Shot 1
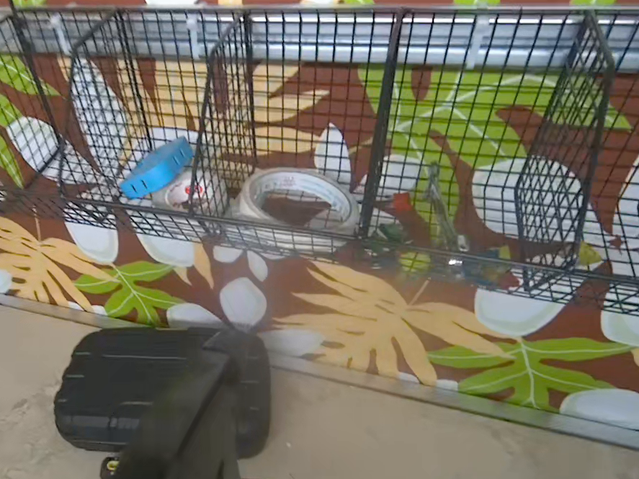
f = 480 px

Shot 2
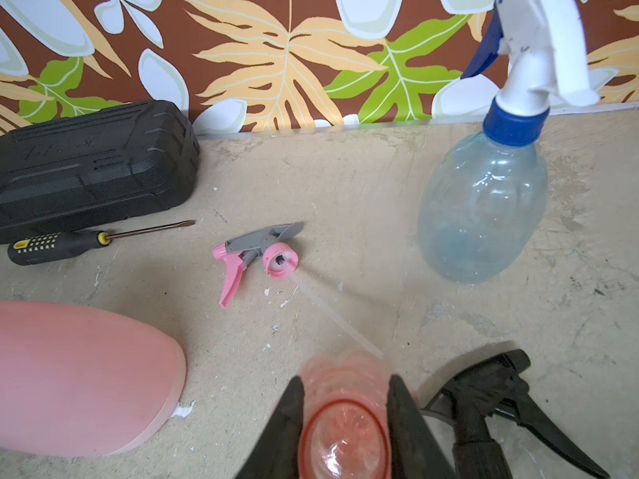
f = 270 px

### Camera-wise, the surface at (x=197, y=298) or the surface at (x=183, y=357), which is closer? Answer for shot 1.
the surface at (x=183, y=357)

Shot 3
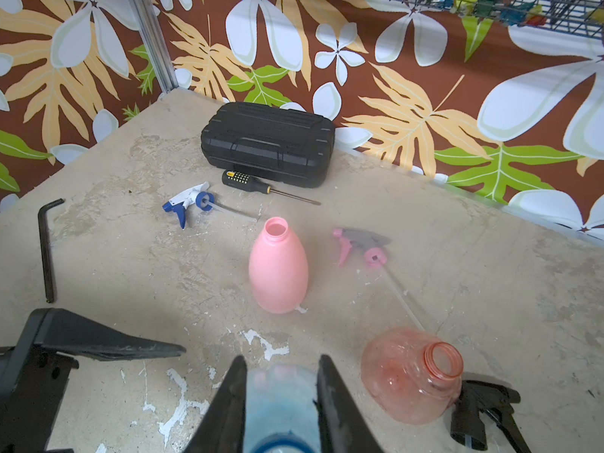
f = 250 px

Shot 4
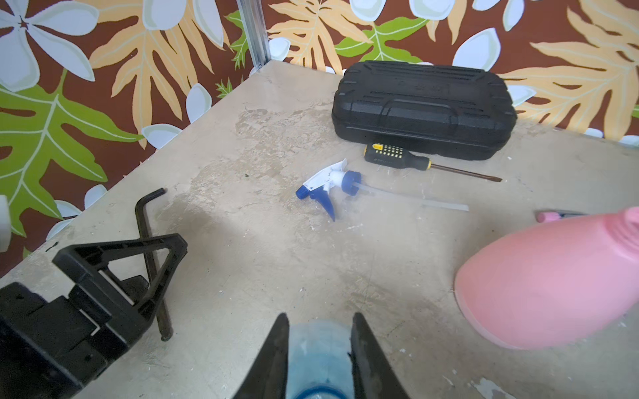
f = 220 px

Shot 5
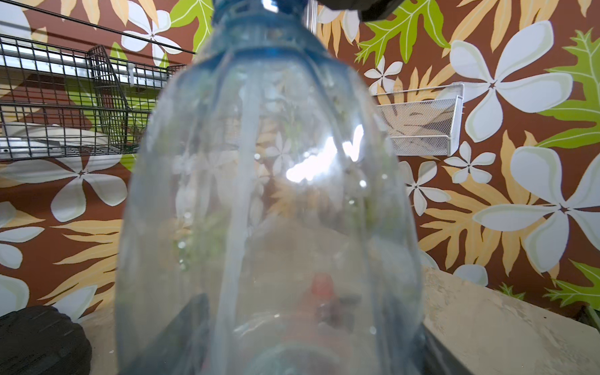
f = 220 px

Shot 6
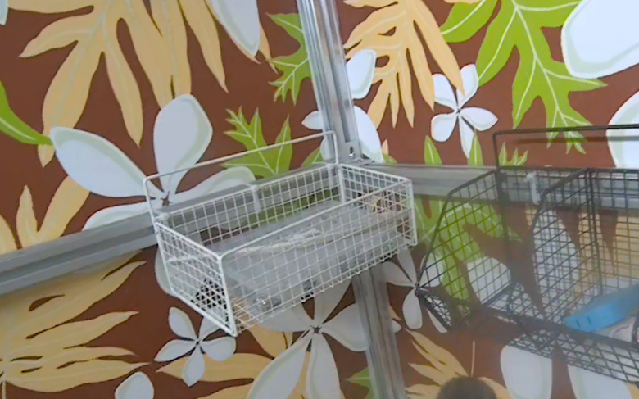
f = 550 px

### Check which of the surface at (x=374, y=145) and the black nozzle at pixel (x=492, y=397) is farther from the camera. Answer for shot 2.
the surface at (x=374, y=145)

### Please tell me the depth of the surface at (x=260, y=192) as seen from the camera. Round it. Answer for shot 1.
41 cm

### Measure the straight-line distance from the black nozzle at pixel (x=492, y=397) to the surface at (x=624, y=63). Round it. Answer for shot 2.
43 cm

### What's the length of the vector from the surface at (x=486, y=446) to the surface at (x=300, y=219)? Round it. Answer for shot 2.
24 cm

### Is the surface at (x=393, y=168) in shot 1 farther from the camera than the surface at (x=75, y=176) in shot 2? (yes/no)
yes

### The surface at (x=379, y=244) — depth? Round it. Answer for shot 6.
66 cm

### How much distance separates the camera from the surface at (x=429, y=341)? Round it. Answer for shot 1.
62 cm

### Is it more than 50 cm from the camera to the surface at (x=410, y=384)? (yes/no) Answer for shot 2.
no

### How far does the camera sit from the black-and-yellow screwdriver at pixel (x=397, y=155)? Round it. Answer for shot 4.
32 cm

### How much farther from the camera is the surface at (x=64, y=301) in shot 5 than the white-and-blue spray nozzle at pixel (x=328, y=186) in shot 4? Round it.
7 cm

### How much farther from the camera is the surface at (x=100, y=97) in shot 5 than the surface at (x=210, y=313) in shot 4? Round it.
12 cm

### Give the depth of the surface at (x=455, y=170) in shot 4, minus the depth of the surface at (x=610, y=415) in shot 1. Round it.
-31 cm

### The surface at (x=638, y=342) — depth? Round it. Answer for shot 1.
57 cm

